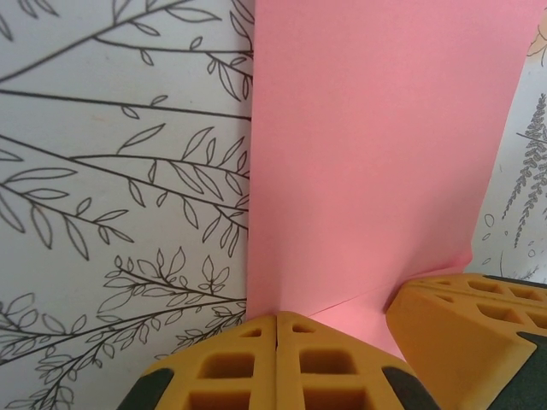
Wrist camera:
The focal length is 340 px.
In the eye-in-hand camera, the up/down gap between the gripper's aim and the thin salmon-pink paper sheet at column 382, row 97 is 6.0 centimeters up.
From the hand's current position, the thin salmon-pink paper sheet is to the right.
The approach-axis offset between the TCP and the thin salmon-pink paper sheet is 1.7 centimeters.
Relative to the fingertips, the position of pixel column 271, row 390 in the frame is lower.
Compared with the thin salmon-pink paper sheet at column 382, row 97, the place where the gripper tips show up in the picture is lower.
